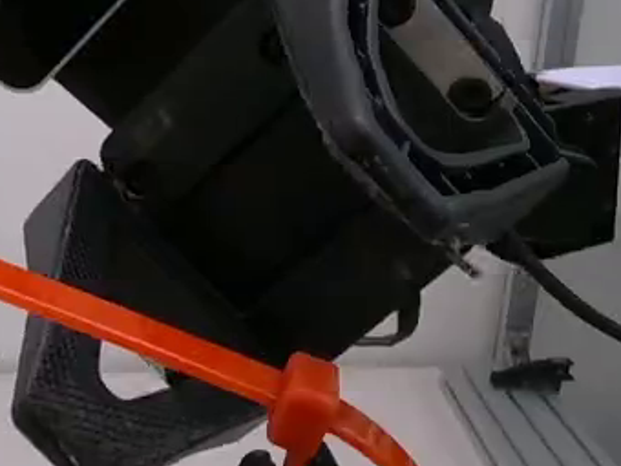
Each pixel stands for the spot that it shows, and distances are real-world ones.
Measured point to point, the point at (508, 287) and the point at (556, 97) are seventy-five centimetres apart.
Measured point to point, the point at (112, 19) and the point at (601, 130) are eighteen centimetres apart.
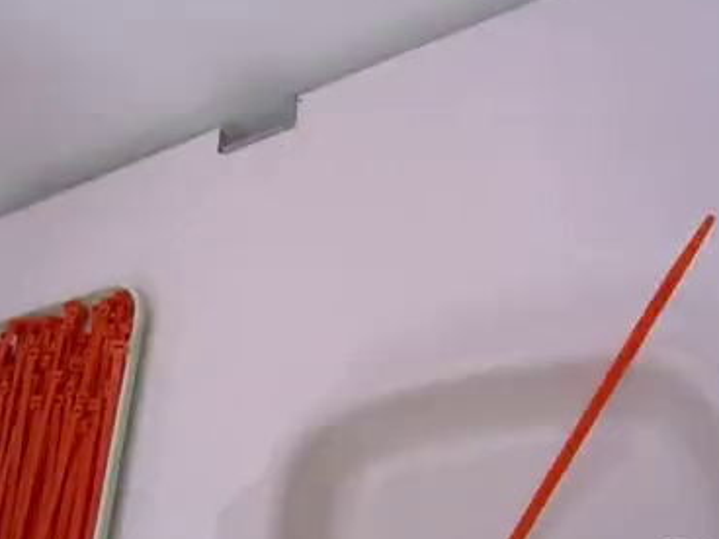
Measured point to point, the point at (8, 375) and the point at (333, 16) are thirty-three centimetres apart.
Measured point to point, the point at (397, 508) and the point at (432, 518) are two centimetres apart.
